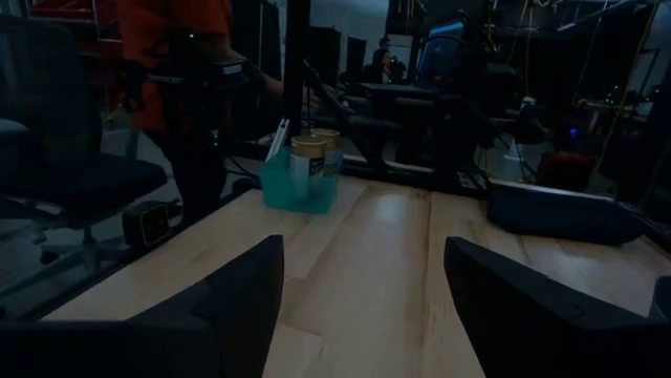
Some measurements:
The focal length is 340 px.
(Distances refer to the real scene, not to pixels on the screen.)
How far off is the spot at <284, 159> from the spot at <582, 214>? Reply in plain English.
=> The direct distance between the spot at <582, 214> and the spot at <284, 159> works out to 543 millimeters.
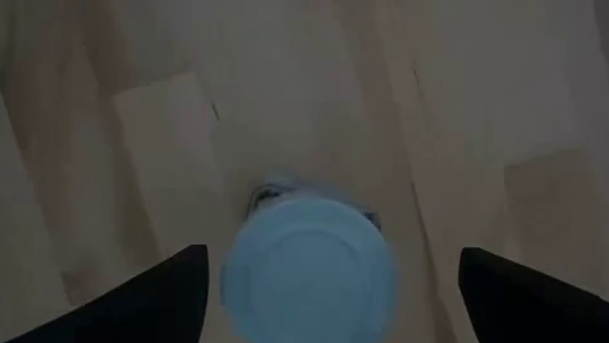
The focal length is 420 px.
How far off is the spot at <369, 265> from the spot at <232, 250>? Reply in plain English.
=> The direct distance between the spot at <232, 250> and the spot at <369, 265> works out to 35 millimeters.
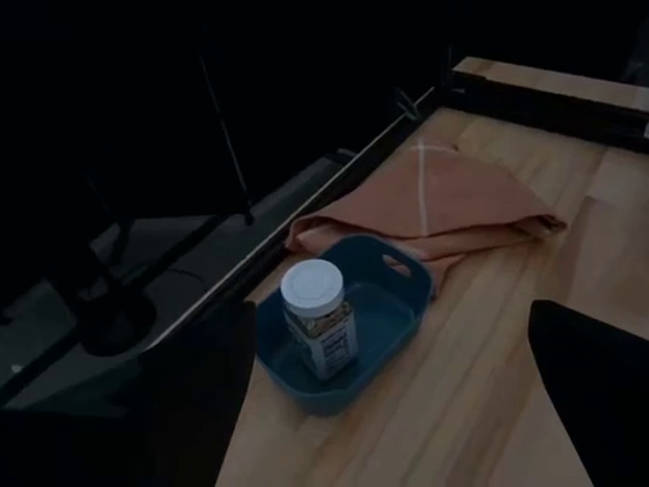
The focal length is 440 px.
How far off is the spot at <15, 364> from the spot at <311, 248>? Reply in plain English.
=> The direct distance between the spot at <311, 248> and the spot at <15, 364> works out to 1497 millimeters.
